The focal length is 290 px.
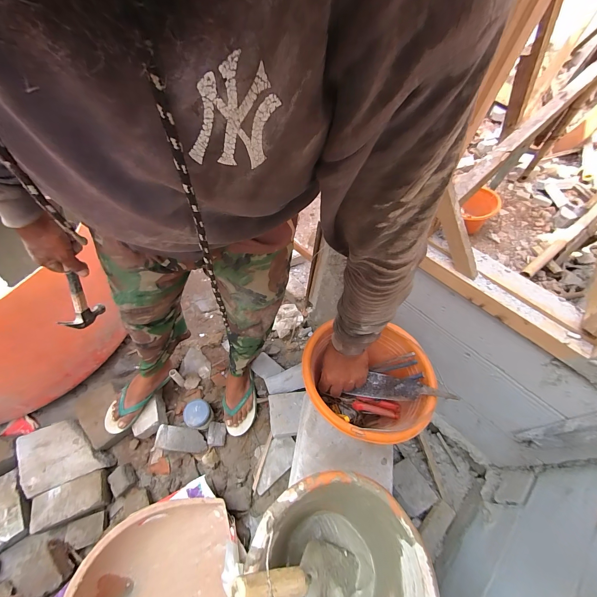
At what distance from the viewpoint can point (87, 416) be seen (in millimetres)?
1029

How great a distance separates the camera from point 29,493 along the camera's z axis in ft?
2.944

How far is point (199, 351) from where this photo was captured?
1.229 metres

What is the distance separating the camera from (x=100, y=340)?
1064 millimetres

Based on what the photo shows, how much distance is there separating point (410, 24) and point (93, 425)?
1335 mm

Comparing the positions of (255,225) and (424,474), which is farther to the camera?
(424,474)

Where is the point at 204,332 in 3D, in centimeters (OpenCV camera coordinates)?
(-43.5, 15.2, 129.2)

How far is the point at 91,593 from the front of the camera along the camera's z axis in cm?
75.8

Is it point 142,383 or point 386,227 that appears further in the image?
point 142,383

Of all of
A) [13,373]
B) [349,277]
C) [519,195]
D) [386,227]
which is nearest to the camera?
[386,227]

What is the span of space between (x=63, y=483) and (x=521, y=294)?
4.595 ft

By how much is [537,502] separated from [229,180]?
3.331ft

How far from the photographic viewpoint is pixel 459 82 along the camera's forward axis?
162mm

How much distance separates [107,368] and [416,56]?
1.407 meters

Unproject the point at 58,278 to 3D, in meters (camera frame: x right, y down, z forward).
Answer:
(-0.720, -0.062, 0.821)

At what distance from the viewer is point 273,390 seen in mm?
1117

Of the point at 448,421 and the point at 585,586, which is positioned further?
the point at 448,421

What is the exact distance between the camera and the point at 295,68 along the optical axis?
0.477ft

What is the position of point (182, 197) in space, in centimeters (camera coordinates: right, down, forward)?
(-11.0, -9.6, 26.3)

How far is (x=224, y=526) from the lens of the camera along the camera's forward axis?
2.847 ft

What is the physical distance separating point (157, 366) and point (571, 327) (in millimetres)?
1119

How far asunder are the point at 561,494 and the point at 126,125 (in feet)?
3.448

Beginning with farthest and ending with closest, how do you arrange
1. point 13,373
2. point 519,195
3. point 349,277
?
point 519,195 > point 13,373 > point 349,277
